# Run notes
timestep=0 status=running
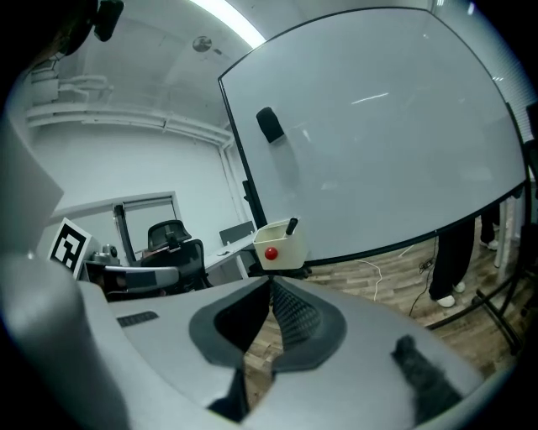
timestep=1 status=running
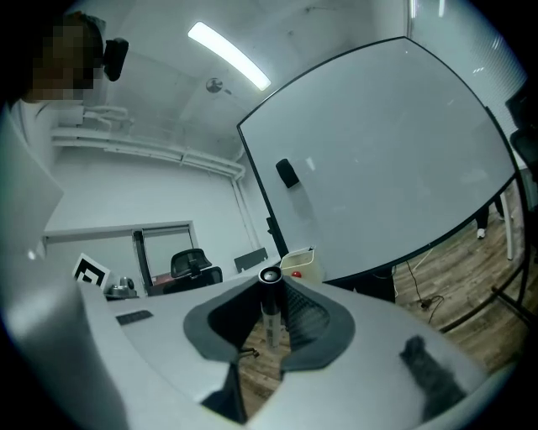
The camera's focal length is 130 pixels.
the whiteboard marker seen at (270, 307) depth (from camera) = 96 mm
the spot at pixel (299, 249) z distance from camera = 473 mm
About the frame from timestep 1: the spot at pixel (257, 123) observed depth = 565 mm
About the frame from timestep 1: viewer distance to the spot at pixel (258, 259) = 2378 mm
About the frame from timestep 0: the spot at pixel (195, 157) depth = 2051 mm
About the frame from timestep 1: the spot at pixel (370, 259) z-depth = 340 mm
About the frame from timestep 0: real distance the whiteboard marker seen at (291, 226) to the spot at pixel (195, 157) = 2561 mm
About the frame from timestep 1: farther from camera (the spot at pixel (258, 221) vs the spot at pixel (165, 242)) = the spot at pixel (258, 221)
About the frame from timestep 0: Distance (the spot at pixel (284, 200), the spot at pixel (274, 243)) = 141 mm
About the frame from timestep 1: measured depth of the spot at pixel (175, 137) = 1873 mm
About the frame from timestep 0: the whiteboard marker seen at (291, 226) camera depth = 263 mm
